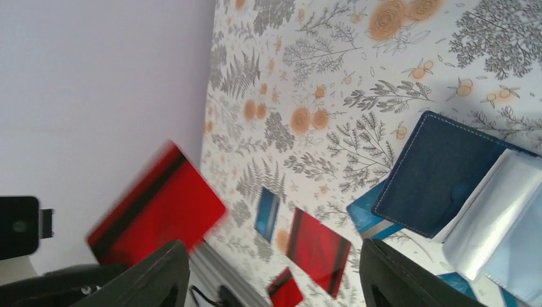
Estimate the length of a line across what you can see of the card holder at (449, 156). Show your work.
Physical size: about 10.2 cm
Opposite edges: (421, 234), (475, 129)
Apparent size = sqrt((475 - 421)^2 + (234 - 129)^2) = 118 px
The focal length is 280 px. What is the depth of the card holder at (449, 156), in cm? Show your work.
Distance from the camera = focal length * physical size / apparent size = 280 * 10.2 / 118 = 24.2 cm
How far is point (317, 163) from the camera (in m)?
0.39
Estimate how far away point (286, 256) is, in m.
0.44
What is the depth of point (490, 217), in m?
0.21
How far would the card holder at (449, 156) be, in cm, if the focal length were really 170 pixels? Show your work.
Distance from the camera = focal length * physical size / apparent size = 170 * 10.2 / 118 = 14.7 cm
